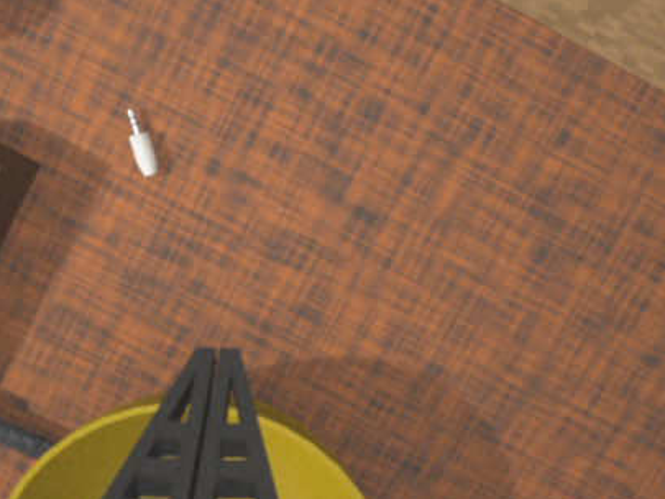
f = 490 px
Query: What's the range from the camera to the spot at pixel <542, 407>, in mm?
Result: 302mm
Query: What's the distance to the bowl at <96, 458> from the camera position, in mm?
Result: 259mm
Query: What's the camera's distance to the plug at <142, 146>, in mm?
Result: 239mm
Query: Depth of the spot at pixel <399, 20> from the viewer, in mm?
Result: 247mm
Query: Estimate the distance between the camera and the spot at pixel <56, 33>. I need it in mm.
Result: 231mm
